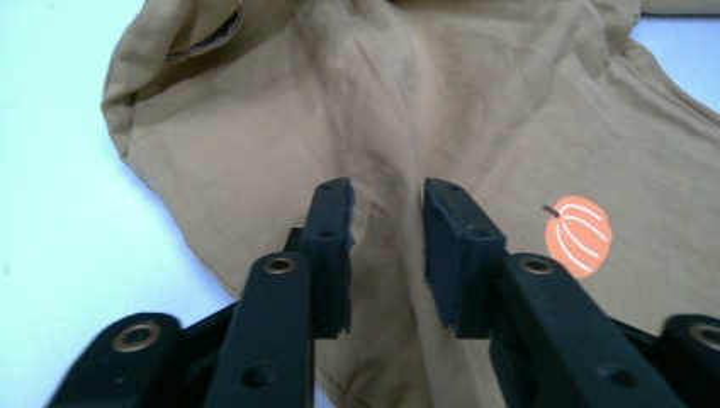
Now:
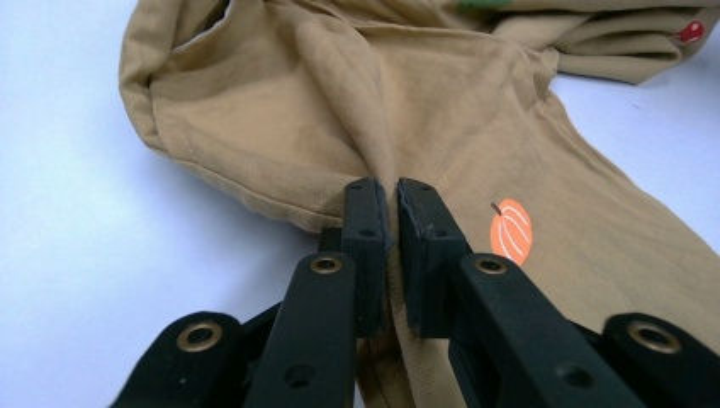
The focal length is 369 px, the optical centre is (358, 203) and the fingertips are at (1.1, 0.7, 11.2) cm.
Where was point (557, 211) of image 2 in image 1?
[649, 195]
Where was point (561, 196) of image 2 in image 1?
[653, 174]
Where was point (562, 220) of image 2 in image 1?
[657, 204]
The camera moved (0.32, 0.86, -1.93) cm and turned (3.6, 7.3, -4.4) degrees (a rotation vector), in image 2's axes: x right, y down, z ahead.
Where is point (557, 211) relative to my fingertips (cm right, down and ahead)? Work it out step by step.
Match in image 1: (649, 195)
Lens distortion: small
Without the rotation = (649, 195) rotated by (-3.6, -7.3, 4.4) degrees = (579, 237)
Disparity in y = 237 - 211 = 26 px
Pixels from centre = 237 - 203 = 34 px
Depth = (focal length * move down - pixels from centre * move ahead) / disparity = (369 * 0.86 - 34 * (-1.93)) / 26 = (317.34 - (-65.62)) / 26 = 382.96 / 26 = 14.7 cm
Right of the camera = (x - centre x) * depth / focal length = (557 - 358) * 14.7 / 369 = 7.9 cm
Down from the camera = (y - centre y) * depth / focal length = (211 - 203) * 14.7 / 369 = 0.3 cm
Offset = (right, down, depth) - fingertips = (7.9, 0.3, 14.7) - (1.1, 0.7, 11.2) = (6.8, -0.4, 3.5) cm
Between the fingers? no
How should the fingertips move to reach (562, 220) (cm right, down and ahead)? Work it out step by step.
Match in image 1: (657, 204)
Lens distortion: small
Without the rotation = (657, 204) rotated by (-3.6, -7.3, 4.4) degrees = (585, 245)
Disparity in y = 245 - 220 = 25 px
Pixels from centre = 245 - 203 = 42 px
Depth = (focal length * move down - pixels from centre * move ahead) / disparity = (369 * 0.86 - 42 * (-1.93)) / 25 = (317.34 - (-81.06)) / 25 = 398.4 / 25 = 15.9 cm
Right of the camera = (x - centre x) * depth / focal length = (562 - 358) * 15.9 / 369 = 8.8 cm
Down from the camera = (y - centre y) * depth / focal length = (220 - 203) * 15.9 / 369 = 0.7 cm
Offset = (right, down, depth) - fingertips = (8.8, 0.7, 15.9) - (1.1, 0.7, 11.2) = (7.7, 0.0, 4.7) cm
Between the fingers? no
